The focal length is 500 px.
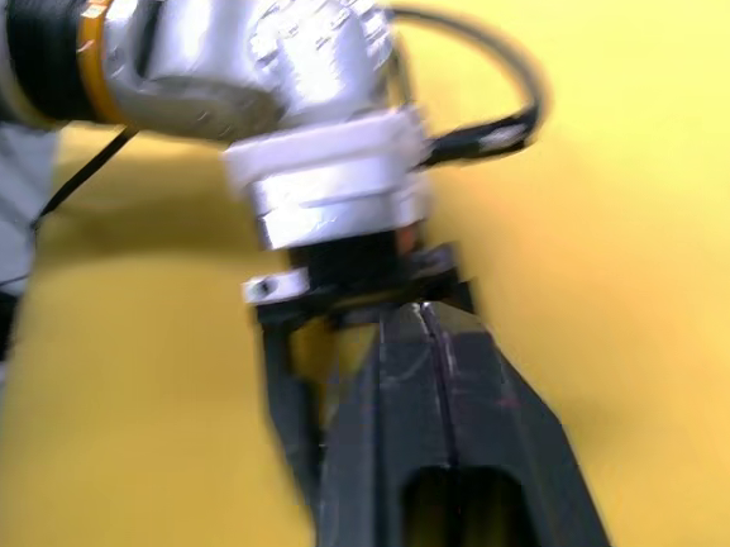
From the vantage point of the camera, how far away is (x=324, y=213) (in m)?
0.145

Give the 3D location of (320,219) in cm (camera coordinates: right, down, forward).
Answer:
(-1.3, -1.5, 14.5)

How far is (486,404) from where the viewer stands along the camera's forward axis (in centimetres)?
6.4

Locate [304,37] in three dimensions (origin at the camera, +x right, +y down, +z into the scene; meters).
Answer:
(-0.023, -0.090, 0.191)

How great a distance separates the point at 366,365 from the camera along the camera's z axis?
0.071 m

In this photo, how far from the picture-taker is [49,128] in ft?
0.781

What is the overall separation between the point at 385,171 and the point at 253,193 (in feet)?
0.128

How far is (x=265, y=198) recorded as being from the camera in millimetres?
146

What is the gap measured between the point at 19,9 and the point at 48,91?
0.103 feet

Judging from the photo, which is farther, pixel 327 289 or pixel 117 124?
pixel 117 124

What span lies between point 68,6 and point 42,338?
0.140 meters

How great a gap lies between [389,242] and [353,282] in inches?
0.73

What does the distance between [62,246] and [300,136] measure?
17.5 cm

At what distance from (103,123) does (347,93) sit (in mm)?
121

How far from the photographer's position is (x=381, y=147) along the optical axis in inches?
5.59

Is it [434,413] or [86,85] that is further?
[86,85]

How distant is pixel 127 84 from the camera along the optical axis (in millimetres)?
206

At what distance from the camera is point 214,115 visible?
21.1 centimetres

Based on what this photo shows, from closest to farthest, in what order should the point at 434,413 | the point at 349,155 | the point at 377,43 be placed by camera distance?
the point at 434,413 < the point at 349,155 < the point at 377,43

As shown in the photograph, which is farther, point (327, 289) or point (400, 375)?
point (327, 289)

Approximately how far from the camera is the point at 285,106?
0.195m

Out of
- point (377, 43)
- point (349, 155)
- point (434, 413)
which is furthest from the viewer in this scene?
point (377, 43)

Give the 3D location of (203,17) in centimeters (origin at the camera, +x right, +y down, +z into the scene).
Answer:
(-6.4, -10.2, 20.0)
